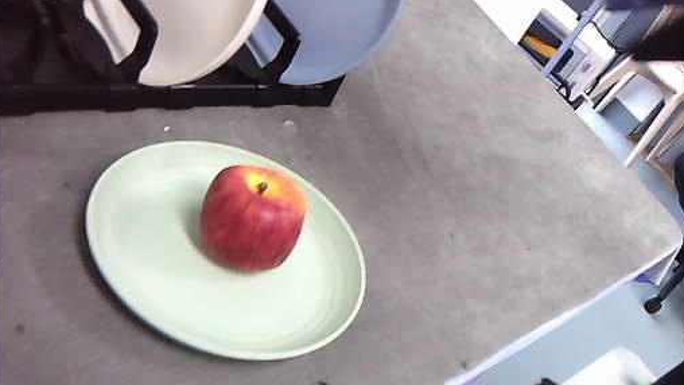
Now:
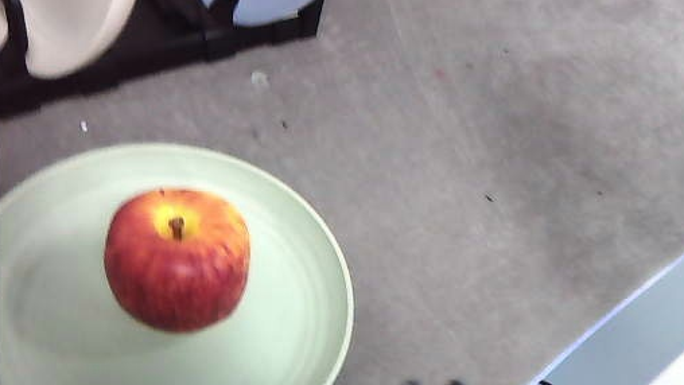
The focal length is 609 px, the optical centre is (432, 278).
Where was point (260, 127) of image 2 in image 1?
[291, 155]
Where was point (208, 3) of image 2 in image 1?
[262, 65]
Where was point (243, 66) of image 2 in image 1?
[279, 114]
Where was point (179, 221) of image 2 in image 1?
[264, 185]
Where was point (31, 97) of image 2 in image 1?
[132, 100]
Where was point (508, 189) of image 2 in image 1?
[465, 232]
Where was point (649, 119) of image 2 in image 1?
[562, 208]
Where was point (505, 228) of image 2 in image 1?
[463, 257]
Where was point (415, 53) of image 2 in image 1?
[399, 131]
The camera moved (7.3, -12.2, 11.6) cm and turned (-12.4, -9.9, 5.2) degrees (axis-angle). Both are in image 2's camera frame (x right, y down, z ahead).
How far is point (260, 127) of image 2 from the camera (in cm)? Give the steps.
Same point in image 1: (291, 155)
Lens distortion: small
Corrected for the turn = (291, 155) rotated by (12.4, 9.9, -5.2) degrees = (376, 24)
Parallax in x = 376 - 260 = 116 px
Pixels from centre = 376 - 432 = -56 px
Depth = (focal length * move right - pixels from centre * move ahead) / parallax = (609 * 7.3 - (-56) * 11.6) / 116 = (4445.7 - (-649.6)) / 116 = 5095.3 / 116 = 43.9 cm
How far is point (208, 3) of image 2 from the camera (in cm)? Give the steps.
Same point in image 1: (262, 65)
Lens distortion: small
Corrected for the turn = (262, 65) rotated by (12.4, 9.9, -5.2) degrees = (334, -73)
Parallax in x = 334 - 208 = 126 px
Pixels from centre = 334 - 432 = -98 px
Depth = (focal length * move right - pixels from centre * move ahead) / parallax = (609 * 7.3 - (-98) * 11.6) / 126 = (4445.7 - (-1136.8)) / 126 = 5582.5 / 126 = 44.3 cm
